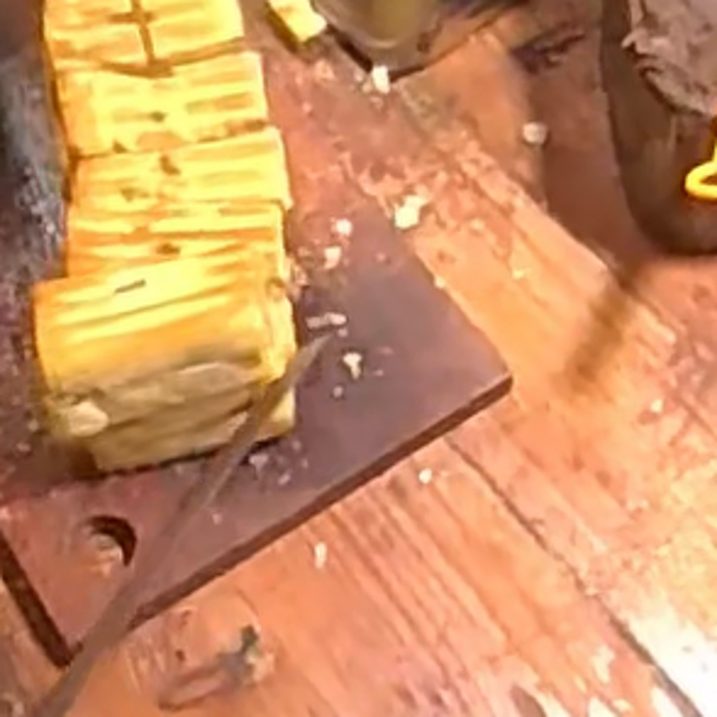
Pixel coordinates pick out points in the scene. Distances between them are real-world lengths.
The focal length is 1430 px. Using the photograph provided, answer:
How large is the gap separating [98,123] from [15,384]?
0.10 metres

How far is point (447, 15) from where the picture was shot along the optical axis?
641mm

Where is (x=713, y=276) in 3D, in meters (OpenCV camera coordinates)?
(0.147, -0.034, 0.586)

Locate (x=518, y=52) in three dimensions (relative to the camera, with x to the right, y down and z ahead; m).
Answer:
(0.073, -0.140, 0.652)

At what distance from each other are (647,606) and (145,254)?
22.0 centimetres

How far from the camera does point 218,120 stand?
0.55 m

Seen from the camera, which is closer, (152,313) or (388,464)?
(152,313)

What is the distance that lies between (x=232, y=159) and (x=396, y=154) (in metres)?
0.10

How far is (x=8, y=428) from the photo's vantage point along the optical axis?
0.55m

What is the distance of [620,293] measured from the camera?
1.903ft

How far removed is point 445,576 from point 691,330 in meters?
0.14

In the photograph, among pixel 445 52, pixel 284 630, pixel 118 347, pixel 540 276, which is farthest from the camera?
pixel 445 52

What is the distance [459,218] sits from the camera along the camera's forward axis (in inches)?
23.74

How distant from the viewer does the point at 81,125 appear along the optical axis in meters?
0.55

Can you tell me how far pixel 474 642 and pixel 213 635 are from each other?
94 mm

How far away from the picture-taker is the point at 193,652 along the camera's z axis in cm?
52.0

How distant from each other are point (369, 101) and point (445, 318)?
0.13m

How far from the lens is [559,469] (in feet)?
1.78

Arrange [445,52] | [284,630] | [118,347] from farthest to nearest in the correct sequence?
[445,52] → [284,630] → [118,347]

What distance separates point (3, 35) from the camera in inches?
25.19

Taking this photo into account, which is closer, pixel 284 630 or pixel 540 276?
pixel 284 630

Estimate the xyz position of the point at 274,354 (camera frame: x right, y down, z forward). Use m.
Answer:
(-0.028, -0.001, 0.492)

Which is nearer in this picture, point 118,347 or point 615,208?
point 118,347
